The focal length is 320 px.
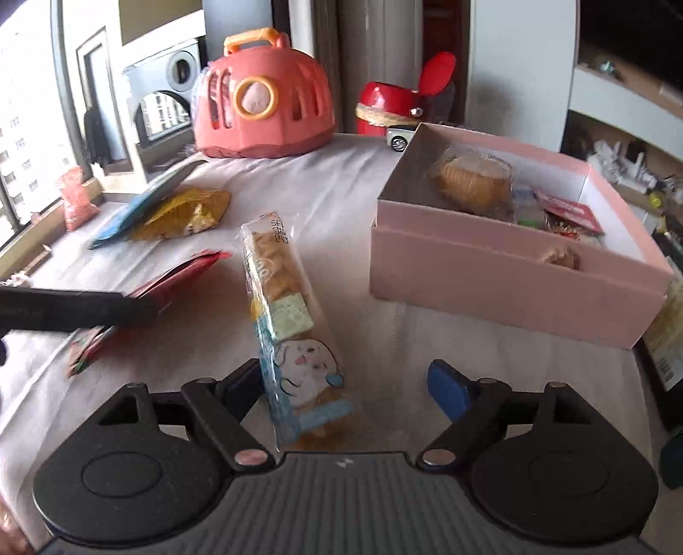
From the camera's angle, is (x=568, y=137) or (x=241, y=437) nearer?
(x=241, y=437)

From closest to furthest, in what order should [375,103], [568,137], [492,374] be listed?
[492,374] < [375,103] < [568,137]

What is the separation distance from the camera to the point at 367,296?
205 millimetres

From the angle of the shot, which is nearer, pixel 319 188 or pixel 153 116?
pixel 319 188

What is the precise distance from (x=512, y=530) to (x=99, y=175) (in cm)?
251.8

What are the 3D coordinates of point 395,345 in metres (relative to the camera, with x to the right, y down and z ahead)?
(0.027, 0.031, 0.176)

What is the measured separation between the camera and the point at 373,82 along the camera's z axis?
2.891 feet

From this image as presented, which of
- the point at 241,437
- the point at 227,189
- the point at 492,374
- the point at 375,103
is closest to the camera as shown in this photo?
the point at 241,437

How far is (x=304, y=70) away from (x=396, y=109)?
0.635 metres

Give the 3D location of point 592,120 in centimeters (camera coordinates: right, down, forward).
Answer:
(121.8, -83.8, 105.0)

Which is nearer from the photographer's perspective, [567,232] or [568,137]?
[567,232]

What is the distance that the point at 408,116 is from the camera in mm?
868

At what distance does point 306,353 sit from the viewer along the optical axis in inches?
4.61

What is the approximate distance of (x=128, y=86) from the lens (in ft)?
3.487

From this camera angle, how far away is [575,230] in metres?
0.220

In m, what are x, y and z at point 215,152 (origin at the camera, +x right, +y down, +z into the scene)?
(-0.189, -0.199, 0.403)

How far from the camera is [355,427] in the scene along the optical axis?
4.30 inches

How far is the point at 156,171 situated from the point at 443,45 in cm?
160.0

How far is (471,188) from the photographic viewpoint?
0.704ft

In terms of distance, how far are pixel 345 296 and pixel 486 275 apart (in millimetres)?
89

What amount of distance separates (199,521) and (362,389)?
0.124m

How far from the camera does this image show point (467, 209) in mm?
219

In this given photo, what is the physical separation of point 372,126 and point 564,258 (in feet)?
3.081
